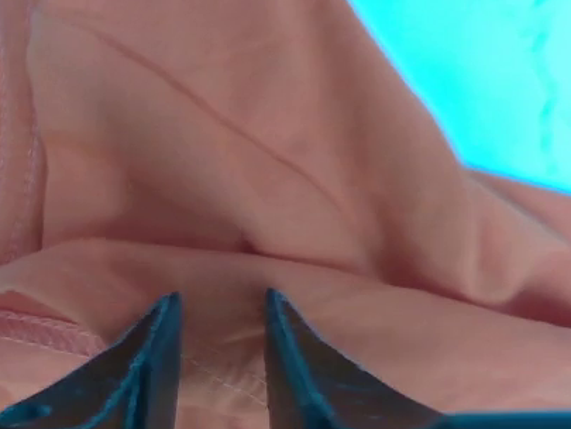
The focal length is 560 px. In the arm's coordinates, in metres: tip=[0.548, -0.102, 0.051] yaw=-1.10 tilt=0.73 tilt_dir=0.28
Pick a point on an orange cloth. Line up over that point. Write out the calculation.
Orange cloth: at (172, 109)
Going straight down, the gripper lands at: (216, 300)
Gap right in the picture ≈ -0.012 m
Gap up in the picture ≈ 0.052 m
Picture right, in the arm's axes = (cos(yaw), sin(yaw)) = (cos(-1.10), sin(-1.10)) = (0.454, -0.891)
Picture up, in the arm's axes = (-sin(yaw), cos(yaw)) = (0.891, 0.454)
Move = gap right · picture right + gap up · picture up = -0.012 · (0.454, -0.891) + 0.052 · (0.891, 0.454) = (0.041, 0.034) m
Target = tip + move = (0.548, -0.102) + (0.041, 0.034) = (0.589, -0.068) m
Length of the move = √(0.041² + 0.034²) = 0.053 m
Lined up to begin with (within 0.02 m)? 0.053 ≥ 0.02, so no
